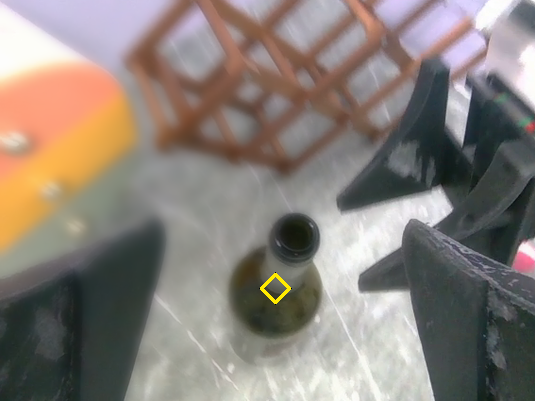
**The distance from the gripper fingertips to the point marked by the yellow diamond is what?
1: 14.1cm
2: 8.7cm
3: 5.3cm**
1

